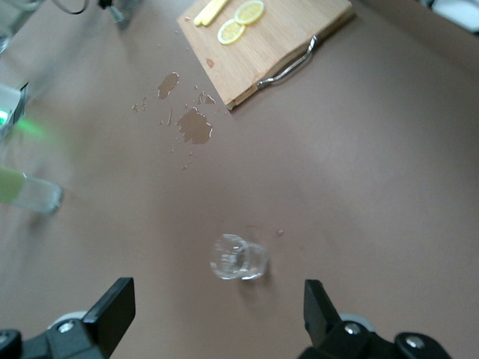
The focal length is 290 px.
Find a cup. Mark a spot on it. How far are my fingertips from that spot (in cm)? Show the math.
Where the fingertips would meet: pixel (222, 286), depth ≈ 16.4 cm
Cup: pixel (238, 258), depth ≈ 38.2 cm
Forward = object depth − fingertip depth = 38.2 − 16.4 = 21.8 cm
Right of the fingertips ≈ 0.7 cm
Down from the fingertips ≈ 4.3 cm
Straight-line distance = √(forward² + right² + down²) = √(21.8² + 0.7² + 4.3²) = 22.2 cm
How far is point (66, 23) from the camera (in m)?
1.105
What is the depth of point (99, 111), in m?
0.720
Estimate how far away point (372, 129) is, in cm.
35.5
